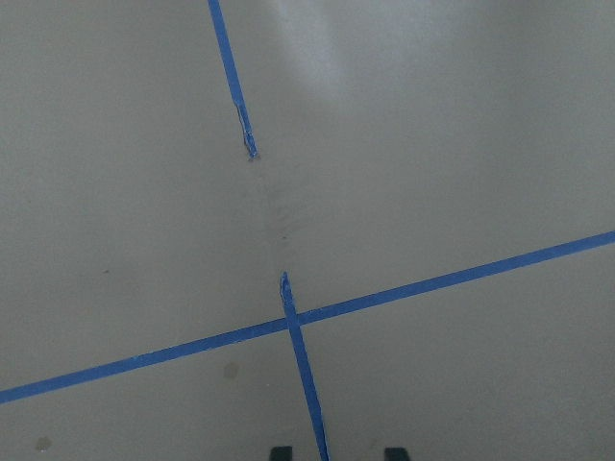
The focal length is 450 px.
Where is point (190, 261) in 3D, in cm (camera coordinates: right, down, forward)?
(-10.0, 2.4, 38.2)

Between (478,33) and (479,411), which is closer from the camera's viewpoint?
(479,411)

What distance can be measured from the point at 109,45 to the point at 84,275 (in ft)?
0.693

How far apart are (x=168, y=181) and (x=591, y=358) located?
0.390 metres

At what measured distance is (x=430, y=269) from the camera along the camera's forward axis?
1.258 feet

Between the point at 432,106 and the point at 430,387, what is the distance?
24.6cm

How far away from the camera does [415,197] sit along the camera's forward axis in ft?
1.288

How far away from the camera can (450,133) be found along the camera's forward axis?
0.402 meters

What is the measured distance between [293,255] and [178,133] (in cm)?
15.1

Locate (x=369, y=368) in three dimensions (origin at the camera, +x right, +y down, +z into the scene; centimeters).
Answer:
(5.1, 11.2, 37.1)

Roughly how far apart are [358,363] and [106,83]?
33.5 cm

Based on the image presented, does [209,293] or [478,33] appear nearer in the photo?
[209,293]

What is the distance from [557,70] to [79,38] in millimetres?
443

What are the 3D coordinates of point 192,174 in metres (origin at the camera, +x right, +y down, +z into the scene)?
(-0.101, -0.052, 0.394)

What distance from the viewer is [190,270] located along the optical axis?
0.381 metres

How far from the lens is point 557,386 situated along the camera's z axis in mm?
369

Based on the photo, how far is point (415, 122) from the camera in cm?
40.3

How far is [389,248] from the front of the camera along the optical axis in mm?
386

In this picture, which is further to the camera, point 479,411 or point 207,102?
point 207,102

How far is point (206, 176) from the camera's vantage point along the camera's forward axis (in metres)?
0.393

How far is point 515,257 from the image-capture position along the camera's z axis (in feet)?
1.266
